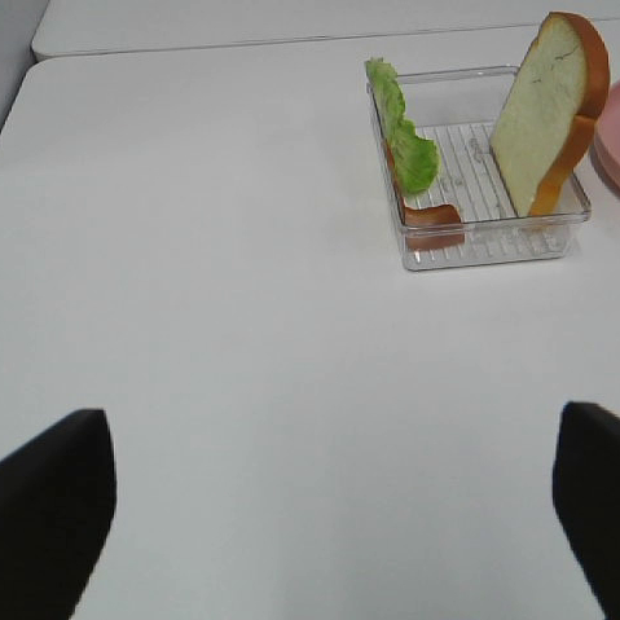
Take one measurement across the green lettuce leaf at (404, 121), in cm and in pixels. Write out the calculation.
Physical size: about 10.4 cm
Endpoints: (387, 63), (424, 190)
Size in pixels = sqrt((424 - 387)^2 + (190 - 63)^2) = 132 px
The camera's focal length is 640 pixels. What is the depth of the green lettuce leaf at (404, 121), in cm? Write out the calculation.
Distance = focal length * physical size / size in pixels = 640 * 10.4 / 132 = 50.4 cm
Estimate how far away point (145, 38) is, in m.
0.699
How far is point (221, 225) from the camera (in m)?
0.508
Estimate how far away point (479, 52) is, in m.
0.664
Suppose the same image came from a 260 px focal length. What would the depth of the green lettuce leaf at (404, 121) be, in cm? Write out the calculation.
Distance = focal length * physical size / size in pixels = 260 * 10.4 / 132 = 20.5 cm
